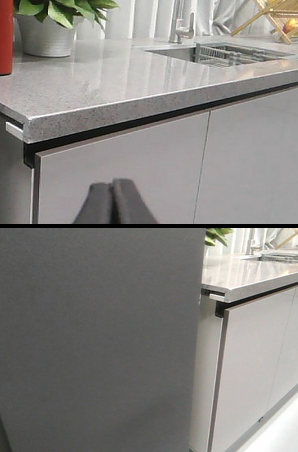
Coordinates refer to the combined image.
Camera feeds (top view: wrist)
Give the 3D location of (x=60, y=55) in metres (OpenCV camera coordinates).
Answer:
(-0.256, -0.163, 1.134)

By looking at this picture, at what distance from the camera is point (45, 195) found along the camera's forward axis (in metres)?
0.681

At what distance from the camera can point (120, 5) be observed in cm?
157.8

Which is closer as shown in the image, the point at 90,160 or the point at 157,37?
the point at 90,160

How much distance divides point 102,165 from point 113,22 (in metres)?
0.955

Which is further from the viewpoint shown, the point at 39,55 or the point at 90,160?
the point at 39,55

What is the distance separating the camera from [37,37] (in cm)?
108.8

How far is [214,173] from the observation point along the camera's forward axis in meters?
1.083

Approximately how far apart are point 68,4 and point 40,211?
55.4 centimetres

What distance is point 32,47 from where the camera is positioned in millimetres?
1110

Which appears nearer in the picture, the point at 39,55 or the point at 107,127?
the point at 107,127

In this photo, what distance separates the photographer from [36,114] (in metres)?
0.635

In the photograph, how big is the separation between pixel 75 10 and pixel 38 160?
0.538 metres

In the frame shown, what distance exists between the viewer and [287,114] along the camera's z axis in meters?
1.350

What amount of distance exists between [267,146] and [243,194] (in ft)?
0.559

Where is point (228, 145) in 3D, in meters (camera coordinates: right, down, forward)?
(0.211, 0.089, 1.100)

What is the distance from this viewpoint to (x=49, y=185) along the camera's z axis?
68.1 cm
